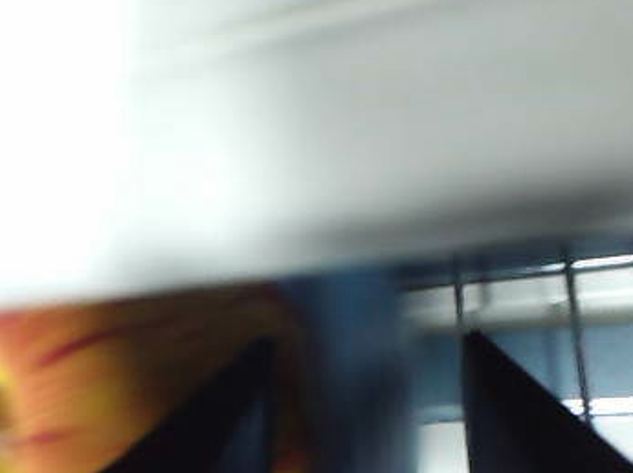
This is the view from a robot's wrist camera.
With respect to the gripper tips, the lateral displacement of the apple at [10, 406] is 0.057 meters to the left.
